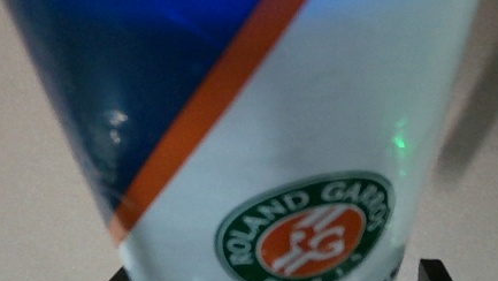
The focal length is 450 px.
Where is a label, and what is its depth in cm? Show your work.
Position in the image: (300, 236)
Opposite edges: (223, 264), (390, 209)
Span in pixels = √((390 - 223)² + (264 - 209)²) = 176 px
Actual span ≈ 2.7 cm
Depth = focal length · actual span / span in pixels = 450 · 2.7 / 176 = 6.9 cm
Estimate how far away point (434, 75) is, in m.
0.11
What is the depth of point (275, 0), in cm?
4.2
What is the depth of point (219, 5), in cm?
4.1
